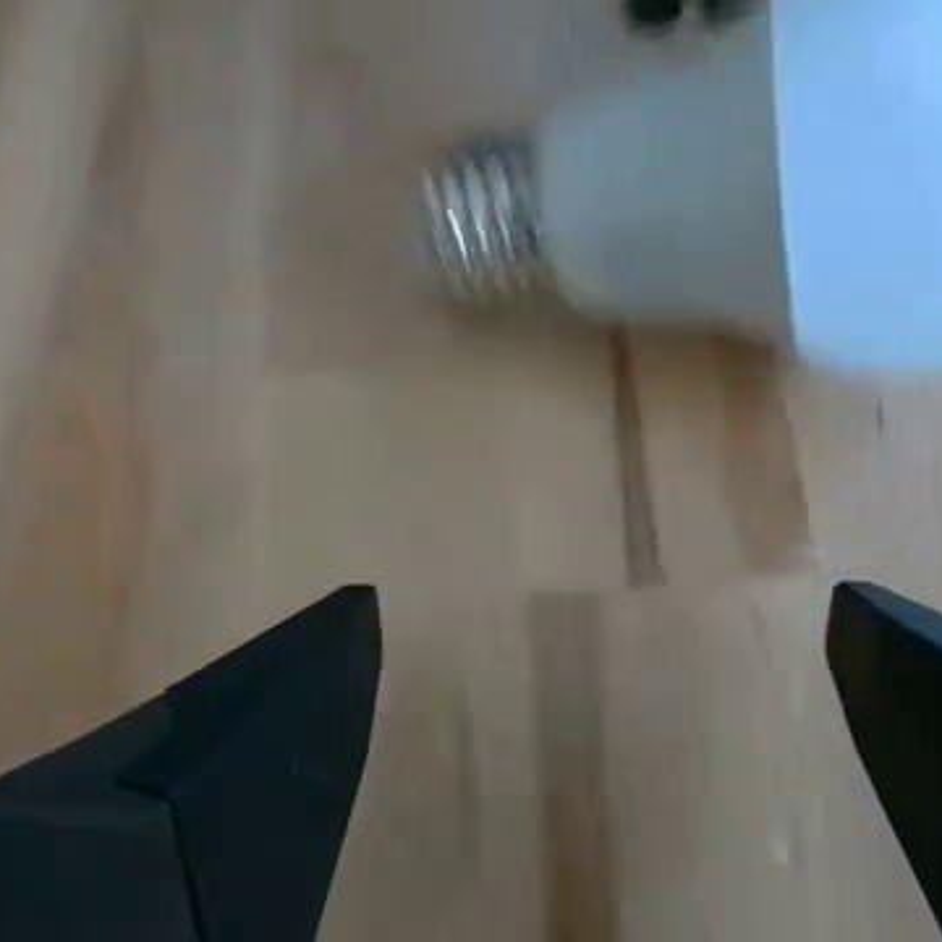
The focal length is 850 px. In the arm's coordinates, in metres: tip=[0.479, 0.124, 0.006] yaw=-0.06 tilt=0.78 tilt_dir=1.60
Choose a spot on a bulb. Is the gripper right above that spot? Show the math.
Bulb: at (862, 192)
Spot straight below the gripper: (613, 637)
Error right in the picture ≈ 0.029 m
Error up in the picture ≈ 0.038 m
Picture right, in the arm's axes = (cos(yaw), sin(yaw)) = (cos(-0.06), sin(-0.06)) = (0.998, -0.060)
Picture up, in the arm's axes = (-sin(yaw), cos(yaw)) = (0.060, 0.998)
Move = error right × picture right + error up × picture up = 0.029 × (0.998, -0.060) + 0.038 × (0.060, 0.998) = (0.031, 0.036) m
Target = tip + move = (0.479, 0.124) + (0.031, 0.036) = (0.510, 0.160) m
Length of the move = √(0.031² + 0.036²) = 0.048 m
Lined up (within 0.02 m)? 0.048 ≥ 0.02, so no
